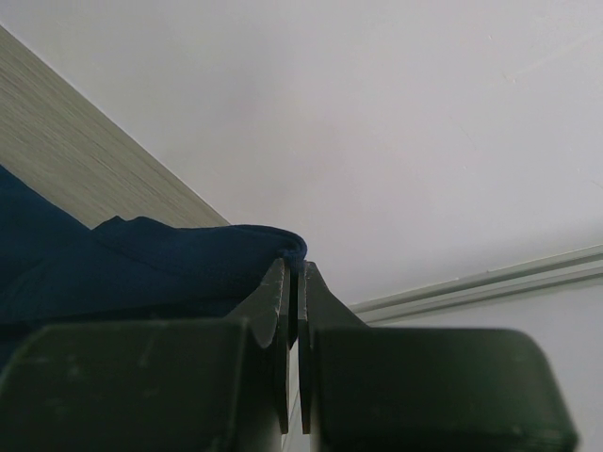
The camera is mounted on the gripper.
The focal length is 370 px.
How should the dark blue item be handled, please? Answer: Please hold it gently by a fold and avoid tugging on it.
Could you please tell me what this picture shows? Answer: A dark gripper holds the edge of a dark blue piece of fabric, with a large pale surface behind it and a brownish, wood-like surface at the left.
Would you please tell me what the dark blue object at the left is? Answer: A piece of cloth
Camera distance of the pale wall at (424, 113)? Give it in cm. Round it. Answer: 35 cm
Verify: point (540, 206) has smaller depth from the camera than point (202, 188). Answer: yes
